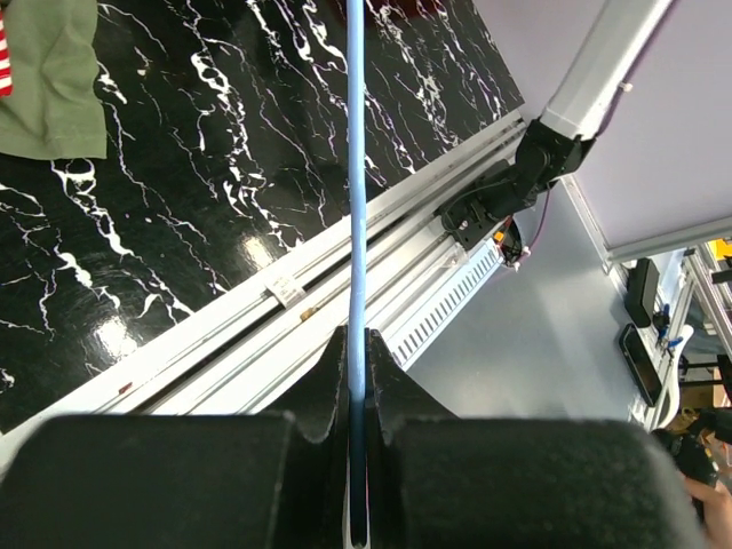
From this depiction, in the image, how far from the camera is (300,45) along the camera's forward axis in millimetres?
495

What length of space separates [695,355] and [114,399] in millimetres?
1519

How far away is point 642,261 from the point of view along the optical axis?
0.906 metres

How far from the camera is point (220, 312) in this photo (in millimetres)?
369

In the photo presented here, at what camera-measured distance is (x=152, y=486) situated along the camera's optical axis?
30 millimetres

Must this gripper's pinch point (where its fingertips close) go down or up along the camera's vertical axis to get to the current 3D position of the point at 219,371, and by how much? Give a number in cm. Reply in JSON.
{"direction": "down", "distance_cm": 5.5}

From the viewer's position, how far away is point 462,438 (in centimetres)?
3.3

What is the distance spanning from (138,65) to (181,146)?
76 mm

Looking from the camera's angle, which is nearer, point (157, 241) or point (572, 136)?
point (157, 241)

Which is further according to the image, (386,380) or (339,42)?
(339,42)

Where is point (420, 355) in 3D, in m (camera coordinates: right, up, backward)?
(0.058, -0.084, -0.493)

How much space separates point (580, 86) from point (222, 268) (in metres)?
0.419

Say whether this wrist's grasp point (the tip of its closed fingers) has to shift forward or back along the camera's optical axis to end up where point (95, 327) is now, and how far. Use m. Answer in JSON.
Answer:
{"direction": "forward", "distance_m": 0.162}

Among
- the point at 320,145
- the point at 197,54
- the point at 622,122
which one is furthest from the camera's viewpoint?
the point at 622,122

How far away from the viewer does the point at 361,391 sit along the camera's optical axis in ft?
0.296

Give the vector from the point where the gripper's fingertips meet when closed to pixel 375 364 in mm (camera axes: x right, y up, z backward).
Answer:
(4, -1, 45)

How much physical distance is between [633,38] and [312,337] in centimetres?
43.0

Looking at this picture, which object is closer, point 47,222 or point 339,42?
point 47,222

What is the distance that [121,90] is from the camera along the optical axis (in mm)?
361

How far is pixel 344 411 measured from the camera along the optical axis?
82 millimetres

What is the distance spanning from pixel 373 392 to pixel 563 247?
2.459ft

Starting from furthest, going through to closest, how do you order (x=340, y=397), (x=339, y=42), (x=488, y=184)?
(x=488, y=184), (x=339, y=42), (x=340, y=397)

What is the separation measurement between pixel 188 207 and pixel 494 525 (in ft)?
1.269

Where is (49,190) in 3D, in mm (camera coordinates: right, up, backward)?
(-226, 63, -314)

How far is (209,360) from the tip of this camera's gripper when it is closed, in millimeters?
245

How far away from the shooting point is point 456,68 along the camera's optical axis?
685 millimetres

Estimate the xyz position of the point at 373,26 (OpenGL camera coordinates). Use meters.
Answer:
(0.007, 0.332, -0.583)
